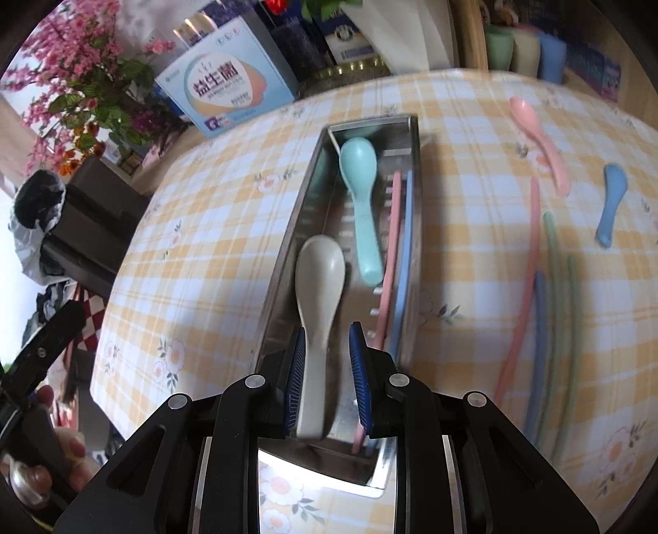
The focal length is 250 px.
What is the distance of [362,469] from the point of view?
0.11 meters

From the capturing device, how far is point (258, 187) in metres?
0.29

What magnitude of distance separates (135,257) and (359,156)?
0.42 m

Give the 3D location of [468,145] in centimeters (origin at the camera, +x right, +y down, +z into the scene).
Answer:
(14.6, -13.0, 20.4)

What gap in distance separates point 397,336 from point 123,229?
2.566 feet

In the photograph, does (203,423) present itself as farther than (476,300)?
No

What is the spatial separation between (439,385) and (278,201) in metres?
0.23

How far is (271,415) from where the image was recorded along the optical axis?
67mm

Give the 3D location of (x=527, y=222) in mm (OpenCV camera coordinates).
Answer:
(161, -40, 152)

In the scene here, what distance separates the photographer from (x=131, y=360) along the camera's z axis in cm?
26.2

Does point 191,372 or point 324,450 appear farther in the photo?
point 191,372

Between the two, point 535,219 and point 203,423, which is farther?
point 535,219

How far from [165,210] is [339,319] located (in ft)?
1.30

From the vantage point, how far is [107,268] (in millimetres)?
528

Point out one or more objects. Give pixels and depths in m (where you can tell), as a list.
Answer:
- desk (230,230): 0.278 m
- blue spoon (612,206)
- teal spoon (362,197): 0.201 m
- cream spoon (318,288): 0.183 m
- steel tray (288,263): 0.175 m
- pink spoon (526,117)

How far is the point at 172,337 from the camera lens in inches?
9.62

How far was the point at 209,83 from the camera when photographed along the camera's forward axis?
15.54 inches

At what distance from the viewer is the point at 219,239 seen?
0.28 meters
